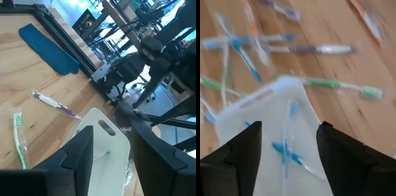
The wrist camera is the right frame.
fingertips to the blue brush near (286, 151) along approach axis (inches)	5.9
